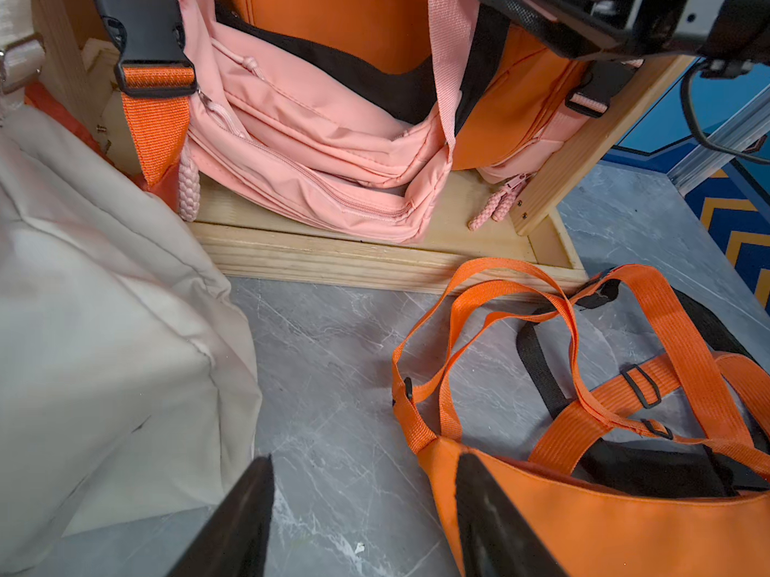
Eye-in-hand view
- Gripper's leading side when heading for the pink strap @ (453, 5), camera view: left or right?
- right
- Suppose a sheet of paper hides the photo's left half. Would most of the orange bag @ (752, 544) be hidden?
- no
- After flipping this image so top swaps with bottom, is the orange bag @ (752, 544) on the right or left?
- right
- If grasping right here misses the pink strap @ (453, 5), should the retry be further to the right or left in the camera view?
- right
